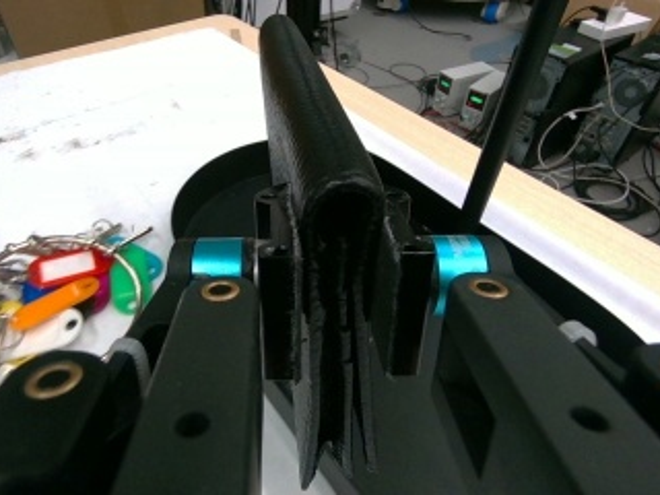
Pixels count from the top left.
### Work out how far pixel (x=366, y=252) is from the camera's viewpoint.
9.6 cm

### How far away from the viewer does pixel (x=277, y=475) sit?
19.1 cm

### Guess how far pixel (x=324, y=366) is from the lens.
10.3 cm

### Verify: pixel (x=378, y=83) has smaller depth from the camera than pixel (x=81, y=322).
no

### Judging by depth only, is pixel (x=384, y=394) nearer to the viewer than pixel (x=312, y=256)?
no

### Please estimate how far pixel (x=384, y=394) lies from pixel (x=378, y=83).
185.6 cm

